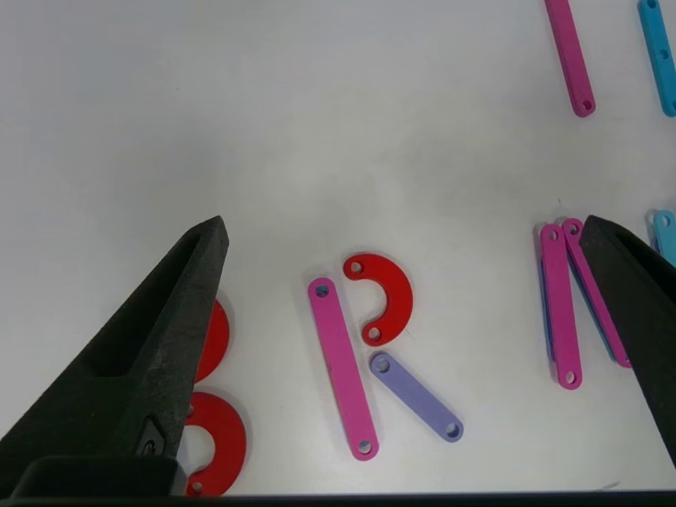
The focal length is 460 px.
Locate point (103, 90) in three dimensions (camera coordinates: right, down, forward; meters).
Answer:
(-0.168, -0.118, 0.338)

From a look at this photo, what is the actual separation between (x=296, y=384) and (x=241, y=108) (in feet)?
0.682

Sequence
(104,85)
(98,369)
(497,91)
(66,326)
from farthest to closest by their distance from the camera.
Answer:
(497,91) > (104,85) > (66,326) > (98,369)

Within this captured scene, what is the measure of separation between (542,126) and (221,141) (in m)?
0.265

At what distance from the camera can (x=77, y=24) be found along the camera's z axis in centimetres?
34.2

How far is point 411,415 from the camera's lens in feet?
1.090

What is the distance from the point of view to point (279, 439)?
0.320 meters

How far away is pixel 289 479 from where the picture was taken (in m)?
0.317

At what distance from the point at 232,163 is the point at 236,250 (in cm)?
6.5

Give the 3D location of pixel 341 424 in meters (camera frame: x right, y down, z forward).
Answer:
(0.003, 0.122, 0.325)

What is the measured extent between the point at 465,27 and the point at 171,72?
0.795ft

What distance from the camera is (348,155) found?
35.2cm

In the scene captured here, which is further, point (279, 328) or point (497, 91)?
point (497, 91)

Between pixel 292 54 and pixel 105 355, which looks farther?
pixel 292 54

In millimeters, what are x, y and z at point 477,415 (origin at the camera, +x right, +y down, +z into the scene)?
(106, 123, 337)

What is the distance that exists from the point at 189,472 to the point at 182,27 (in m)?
0.320

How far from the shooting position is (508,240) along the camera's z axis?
35.8 centimetres

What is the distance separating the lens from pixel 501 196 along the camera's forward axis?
36.3cm

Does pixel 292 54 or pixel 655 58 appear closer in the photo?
pixel 292 54

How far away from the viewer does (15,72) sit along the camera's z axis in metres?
0.333

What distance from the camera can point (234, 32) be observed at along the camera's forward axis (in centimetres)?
35.5

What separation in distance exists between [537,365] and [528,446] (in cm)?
6.2

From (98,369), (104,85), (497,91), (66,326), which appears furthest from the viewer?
(497,91)
